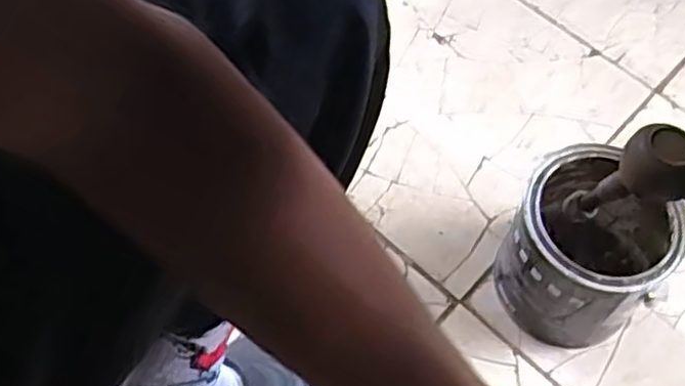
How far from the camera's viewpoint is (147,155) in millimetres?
276

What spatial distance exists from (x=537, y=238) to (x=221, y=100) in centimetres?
42.7

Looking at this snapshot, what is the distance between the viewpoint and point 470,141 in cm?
87.5

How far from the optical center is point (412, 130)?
0.877 meters

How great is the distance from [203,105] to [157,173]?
31 mm

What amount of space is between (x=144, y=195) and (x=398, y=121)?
24.96 inches

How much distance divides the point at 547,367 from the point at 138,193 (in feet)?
1.871

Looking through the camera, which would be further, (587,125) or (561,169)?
(587,125)

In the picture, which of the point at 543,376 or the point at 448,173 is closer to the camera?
the point at 543,376

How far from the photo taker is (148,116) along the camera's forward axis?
0.884 ft

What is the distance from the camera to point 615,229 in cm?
76.4

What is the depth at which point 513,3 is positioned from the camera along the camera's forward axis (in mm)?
995

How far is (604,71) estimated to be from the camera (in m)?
0.942

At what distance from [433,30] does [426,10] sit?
41 mm

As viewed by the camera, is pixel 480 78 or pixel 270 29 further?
pixel 480 78

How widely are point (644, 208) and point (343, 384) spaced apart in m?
0.494

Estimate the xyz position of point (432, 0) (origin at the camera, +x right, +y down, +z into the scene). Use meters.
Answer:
(0.124, -0.265, 0.998)

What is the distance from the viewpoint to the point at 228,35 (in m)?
0.322

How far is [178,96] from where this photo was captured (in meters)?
0.275

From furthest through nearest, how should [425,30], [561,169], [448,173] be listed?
[425,30]
[448,173]
[561,169]

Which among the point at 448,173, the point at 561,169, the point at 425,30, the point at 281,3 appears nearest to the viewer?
the point at 281,3

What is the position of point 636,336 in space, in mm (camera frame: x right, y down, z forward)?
(303, 148, 749)

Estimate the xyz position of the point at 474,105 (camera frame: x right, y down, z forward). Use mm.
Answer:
(162, -106, 891)
